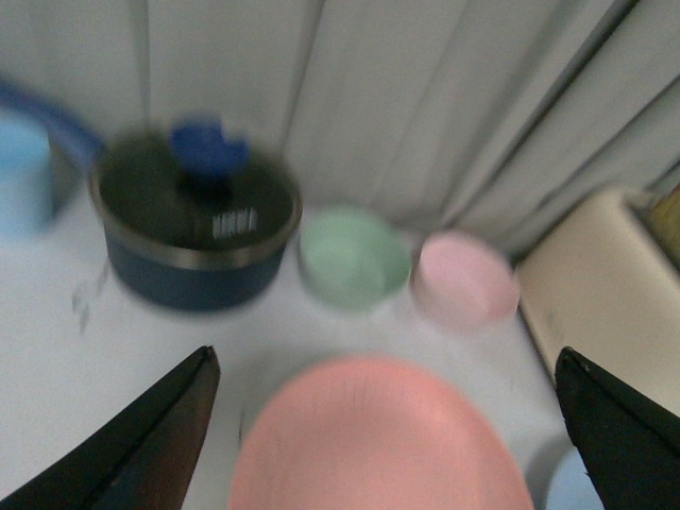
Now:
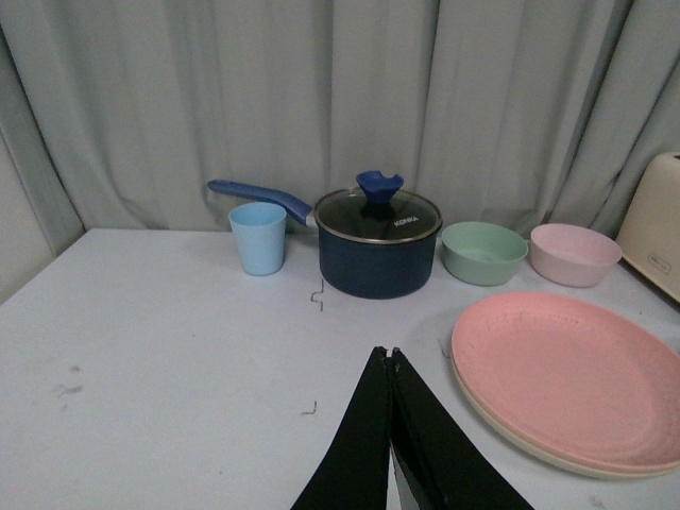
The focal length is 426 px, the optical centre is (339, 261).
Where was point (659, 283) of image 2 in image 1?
[544, 347]
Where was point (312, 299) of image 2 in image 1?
[76, 303]
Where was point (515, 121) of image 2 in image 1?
[447, 94]
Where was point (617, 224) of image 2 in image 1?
[528, 249]
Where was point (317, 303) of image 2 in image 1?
[79, 313]
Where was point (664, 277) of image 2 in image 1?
[552, 344]
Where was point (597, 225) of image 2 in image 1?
[504, 245]
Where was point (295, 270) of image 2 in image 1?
[70, 236]
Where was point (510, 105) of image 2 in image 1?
[446, 68]
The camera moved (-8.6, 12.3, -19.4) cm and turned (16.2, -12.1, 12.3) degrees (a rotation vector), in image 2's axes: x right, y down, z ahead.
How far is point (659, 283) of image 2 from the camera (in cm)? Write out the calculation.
In image 1: (544, 347)
Lens distortion: small
With the camera's turn undone = (544, 347) rotated by (-16.2, 12.1, -12.3) degrees = (731, 436)
Disparity in y = 436 − 283 = 153 px
Pixels from centre = 436 − 261 = 175 px
Depth = (focal length × move down − pixels from centre × move ahead) ÷ disparity = (426 × 12.3 − 175 × (-19.4)) ÷ 153 = (5239.8 − (-3395)) ÷ 153 = 8634.8 ÷ 153 = 56.4 cm
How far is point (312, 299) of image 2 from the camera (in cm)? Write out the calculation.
In image 1: (76, 303)
Lens distortion: small
With the camera's turn undone = (76, 303) rotated by (-16.2, 12.1, -12.3) degrees = (198, 467)
Disparity in y = 467 − 299 = 168 px
Pixels from centre = 467 − 261 = 206 px
Depth = (focal length × move down − pixels from centre × move ahead) ÷ disparity = (426 × 12.3 − 206 × (-19.4)) ÷ 168 = (5239.8 − (-3996.4)) ÷ 168 = 9236.2 ÷ 168 = 55.0 cm
